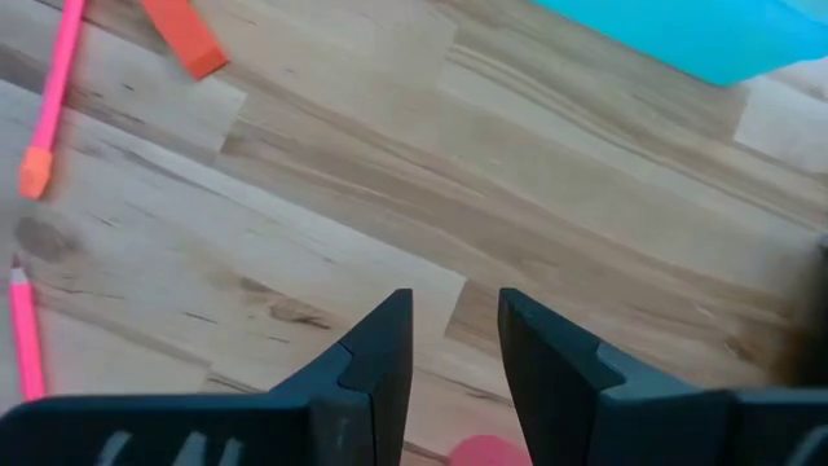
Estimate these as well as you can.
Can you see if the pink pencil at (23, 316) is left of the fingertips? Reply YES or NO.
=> YES.
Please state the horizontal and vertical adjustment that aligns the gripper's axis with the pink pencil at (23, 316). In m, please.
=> Move 0.204 m to the left and 0.052 m down.
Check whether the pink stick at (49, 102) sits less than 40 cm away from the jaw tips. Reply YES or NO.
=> YES.
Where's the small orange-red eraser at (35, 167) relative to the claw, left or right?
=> Confirmed: left.
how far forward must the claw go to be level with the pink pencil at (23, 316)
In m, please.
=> About 0.077 m, forward only.
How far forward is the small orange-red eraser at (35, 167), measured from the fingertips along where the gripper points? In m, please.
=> It's 0.107 m.
